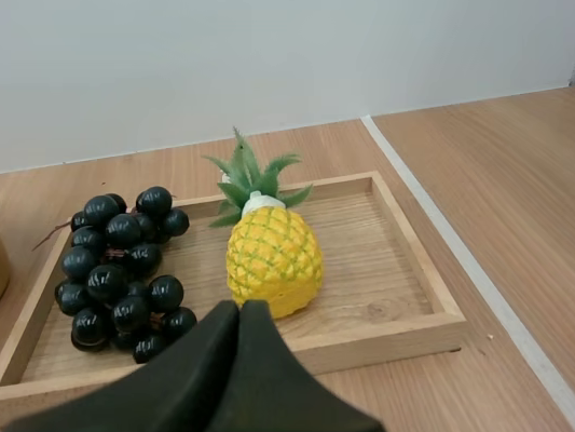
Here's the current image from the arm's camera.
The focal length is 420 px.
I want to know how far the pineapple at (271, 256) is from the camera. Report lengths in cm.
About 23 cm.
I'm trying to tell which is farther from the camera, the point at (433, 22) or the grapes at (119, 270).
The point at (433, 22).
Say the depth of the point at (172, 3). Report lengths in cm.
About 39 cm.
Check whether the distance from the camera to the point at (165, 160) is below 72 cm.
Yes.
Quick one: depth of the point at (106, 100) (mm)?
About 438 mm.
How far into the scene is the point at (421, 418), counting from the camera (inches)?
About 8 in.
